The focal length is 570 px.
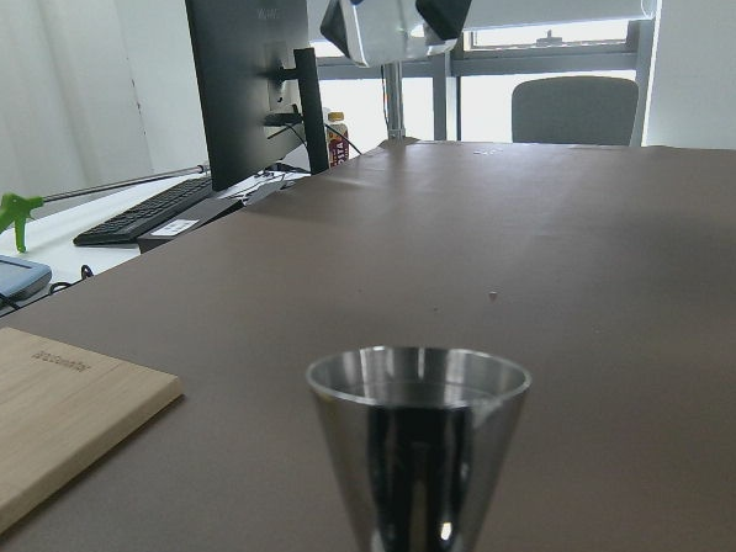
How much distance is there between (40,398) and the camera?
45.2 cm

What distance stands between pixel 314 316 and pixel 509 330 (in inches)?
7.64

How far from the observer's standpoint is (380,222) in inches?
33.20

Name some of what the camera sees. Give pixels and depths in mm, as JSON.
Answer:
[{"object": "jigger", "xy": [417, 449], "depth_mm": 104}]

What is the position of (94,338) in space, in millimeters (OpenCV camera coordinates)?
(-276, 63, 576)

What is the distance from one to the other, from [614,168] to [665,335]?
59.7cm

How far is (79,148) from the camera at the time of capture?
2.41 meters

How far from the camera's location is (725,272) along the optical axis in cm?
60.7

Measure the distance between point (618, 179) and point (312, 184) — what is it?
53.4 cm

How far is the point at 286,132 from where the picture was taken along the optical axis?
118.9cm

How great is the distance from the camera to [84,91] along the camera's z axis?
229.7 cm

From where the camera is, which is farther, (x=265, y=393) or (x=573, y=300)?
(x=573, y=300)

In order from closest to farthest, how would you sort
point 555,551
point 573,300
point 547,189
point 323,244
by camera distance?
1. point 555,551
2. point 573,300
3. point 323,244
4. point 547,189

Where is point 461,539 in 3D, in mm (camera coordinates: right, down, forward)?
(18, 51, 111)

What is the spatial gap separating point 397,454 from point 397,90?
4.310ft

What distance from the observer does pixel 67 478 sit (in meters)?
0.39

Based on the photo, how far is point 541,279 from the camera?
2.059 feet

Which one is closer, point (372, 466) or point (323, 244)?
point (372, 466)
